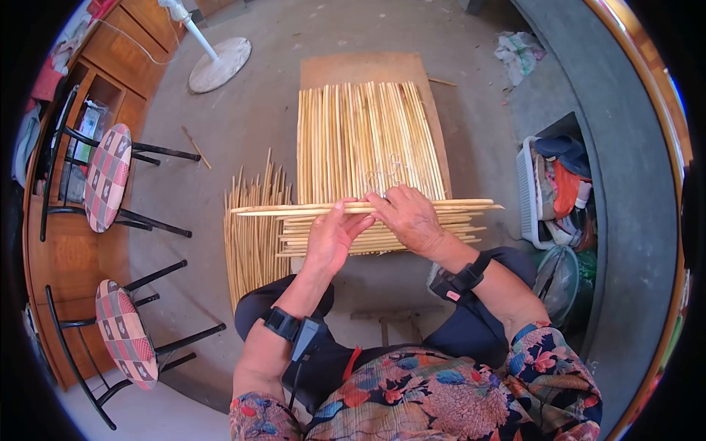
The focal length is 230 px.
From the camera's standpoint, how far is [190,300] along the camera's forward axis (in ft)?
2.635

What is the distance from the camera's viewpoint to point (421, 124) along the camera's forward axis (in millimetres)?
586

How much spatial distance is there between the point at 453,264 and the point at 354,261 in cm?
47.6

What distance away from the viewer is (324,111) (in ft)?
1.925

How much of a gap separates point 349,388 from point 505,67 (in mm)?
1416

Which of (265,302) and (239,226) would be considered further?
(239,226)

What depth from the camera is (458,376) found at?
0.212 m

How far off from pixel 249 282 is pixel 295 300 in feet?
1.803

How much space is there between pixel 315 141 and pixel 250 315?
0.459m

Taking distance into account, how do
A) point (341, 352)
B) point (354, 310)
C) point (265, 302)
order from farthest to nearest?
point (354, 310), point (341, 352), point (265, 302)

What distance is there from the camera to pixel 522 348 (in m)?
0.192

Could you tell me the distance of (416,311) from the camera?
2.309ft

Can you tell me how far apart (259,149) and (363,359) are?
0.778m

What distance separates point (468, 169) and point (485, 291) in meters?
0.589

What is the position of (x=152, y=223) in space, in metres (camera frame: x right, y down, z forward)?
(-0.787, 0.019, 0.623)

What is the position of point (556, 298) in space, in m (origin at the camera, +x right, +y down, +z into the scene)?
(0.705, 0.277, 0.507)

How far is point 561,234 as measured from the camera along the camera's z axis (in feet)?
1.816

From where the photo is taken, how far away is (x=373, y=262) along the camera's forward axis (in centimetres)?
75.8

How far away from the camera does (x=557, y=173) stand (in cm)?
56.6

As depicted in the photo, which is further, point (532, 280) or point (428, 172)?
point (428, 172)

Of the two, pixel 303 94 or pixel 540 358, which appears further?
pixel 303 94

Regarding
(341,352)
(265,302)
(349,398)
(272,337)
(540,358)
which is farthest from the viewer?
(341,352)

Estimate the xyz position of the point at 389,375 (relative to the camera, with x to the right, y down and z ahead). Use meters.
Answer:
(0.051, 0.226, 0.266)
